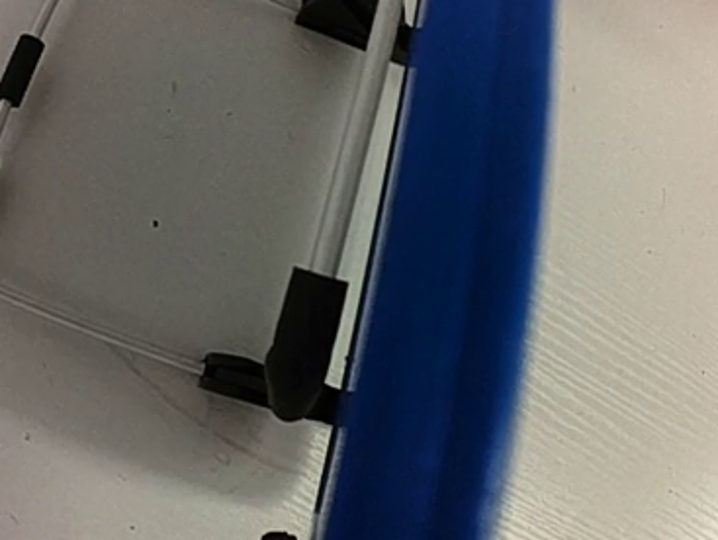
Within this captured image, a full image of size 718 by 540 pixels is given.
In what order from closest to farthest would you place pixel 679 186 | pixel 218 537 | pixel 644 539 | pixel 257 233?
1. pixel 218 537
2. pixel 257 233
3. pixel 644 539
4. pixel 679 186

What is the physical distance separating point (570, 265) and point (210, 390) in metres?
0.170

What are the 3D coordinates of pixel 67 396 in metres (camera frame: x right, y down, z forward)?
(-0.101, 0.046, 0.216)

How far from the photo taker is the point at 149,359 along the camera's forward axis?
22.8 centimetres

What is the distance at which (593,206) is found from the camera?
1.014 ft

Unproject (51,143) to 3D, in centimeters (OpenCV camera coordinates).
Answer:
(-11.6, -4.7, 23.0)

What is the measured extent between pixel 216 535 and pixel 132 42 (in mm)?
194

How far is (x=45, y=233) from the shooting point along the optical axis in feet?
0.733

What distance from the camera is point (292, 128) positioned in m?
0.265

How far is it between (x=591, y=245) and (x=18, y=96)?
10.12 inches

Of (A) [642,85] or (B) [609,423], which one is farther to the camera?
(A) [642,85]

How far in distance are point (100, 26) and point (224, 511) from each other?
19.6cm

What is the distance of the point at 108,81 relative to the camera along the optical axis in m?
0.243

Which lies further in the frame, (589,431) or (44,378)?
(589,431)

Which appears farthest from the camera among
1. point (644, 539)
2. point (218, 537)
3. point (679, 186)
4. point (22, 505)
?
point (679, 186)

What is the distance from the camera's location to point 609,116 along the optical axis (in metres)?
0.327

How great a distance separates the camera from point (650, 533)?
11.15 inches

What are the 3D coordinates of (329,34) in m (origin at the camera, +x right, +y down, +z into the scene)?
(-0.012, -0.102, 0.277)

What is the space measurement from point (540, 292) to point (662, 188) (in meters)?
0.105

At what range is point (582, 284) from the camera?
0.297m

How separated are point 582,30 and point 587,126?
0.060 metres

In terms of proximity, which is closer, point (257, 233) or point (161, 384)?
point (161, 384)

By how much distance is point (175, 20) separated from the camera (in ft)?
0.844
